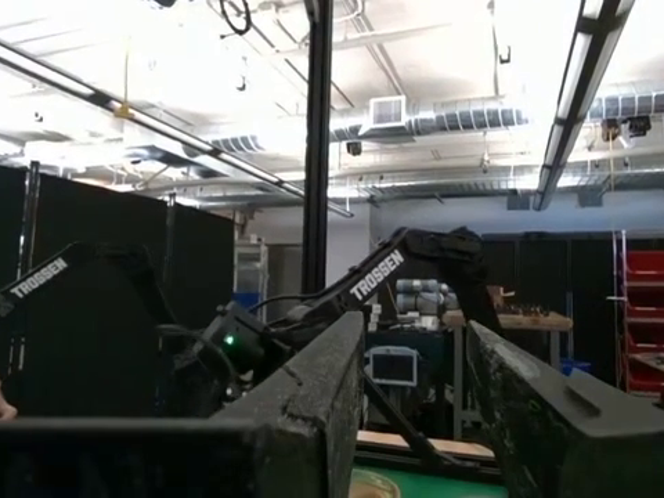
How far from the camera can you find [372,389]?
2.451 ft

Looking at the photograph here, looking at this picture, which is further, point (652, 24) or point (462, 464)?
point (652, 24)

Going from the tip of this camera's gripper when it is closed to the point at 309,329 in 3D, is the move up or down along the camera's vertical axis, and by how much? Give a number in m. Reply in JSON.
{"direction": "down", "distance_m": 0.082}

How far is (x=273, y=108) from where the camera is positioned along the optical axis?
12.964ft

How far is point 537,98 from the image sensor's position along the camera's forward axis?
3298 mm

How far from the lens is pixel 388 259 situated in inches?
24.59

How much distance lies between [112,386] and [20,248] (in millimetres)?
950

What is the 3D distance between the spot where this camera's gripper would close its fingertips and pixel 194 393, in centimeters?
43.8

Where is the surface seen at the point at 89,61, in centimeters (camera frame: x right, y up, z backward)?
(-177.9, 137.9, -340.6)

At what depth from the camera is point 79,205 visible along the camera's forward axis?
2.286m

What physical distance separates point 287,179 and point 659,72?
141.39 inches

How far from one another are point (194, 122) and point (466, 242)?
4.003 m

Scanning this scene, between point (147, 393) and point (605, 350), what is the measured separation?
137.76 inches

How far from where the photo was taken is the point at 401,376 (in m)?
2.594

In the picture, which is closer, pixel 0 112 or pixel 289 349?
pixel 289 349

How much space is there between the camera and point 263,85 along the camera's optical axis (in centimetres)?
361.8

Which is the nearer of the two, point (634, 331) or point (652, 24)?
point (652, 24)

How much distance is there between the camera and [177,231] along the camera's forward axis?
296.4 centimetres

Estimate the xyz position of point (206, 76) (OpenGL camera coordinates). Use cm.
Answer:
(-96.0, 133.0, -352.3)

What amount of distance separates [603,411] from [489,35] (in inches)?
134.40

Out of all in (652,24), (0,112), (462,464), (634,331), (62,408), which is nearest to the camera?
(462,464)

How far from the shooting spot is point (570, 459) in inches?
2.23

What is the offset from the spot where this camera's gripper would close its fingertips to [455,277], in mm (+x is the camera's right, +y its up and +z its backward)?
(171, -24, -565)

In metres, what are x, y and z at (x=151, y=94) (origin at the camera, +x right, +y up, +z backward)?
(-1.483, 1.273, -3.795)

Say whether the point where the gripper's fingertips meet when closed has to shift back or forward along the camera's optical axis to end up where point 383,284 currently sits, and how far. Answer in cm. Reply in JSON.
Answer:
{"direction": "forward", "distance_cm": 51.6}

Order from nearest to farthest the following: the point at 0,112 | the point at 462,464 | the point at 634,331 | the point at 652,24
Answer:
the point at 462,464 → the point at 652,24 → the point at 634,331 → the point at 0,112

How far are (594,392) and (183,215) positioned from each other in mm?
3147
